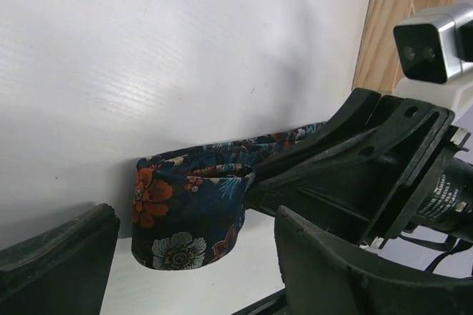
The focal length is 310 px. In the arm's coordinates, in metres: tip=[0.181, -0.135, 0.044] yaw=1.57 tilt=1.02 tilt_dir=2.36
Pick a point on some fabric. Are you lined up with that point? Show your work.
Fabric: pixel (194, 180)
Where the gripper would land if lowered vertically: (194, 209)
Gap right in the picture ~ -0.002 m
Gap up in the picture ~ 0.015 m
Picture right, in the arm's axes = (cos(yaw), sin(yaw)) = (cos(1.57), sin(1.57)) = (0.001, 1.000)
Picture up, in the arm's axes = (-sin(yaw), cos(yaw)) = (-1.000, 0.001)
Move = gap right * picture right + gap up * picture up = -0.002 * (0.001, 1.000) + 0.015 * (-1.000, 0.001) = (-0.015, -0.002) m
Target = tip + move = (0.181, -0.135) + (-0.015, -0.002) = (0.166, -0.137) m
Distance to move = sqrt((-0.015)**2 + (-0.002)**2) = 0.015 m
Lined up (within 0.02 m)? 0.015 < 0.02, so yes
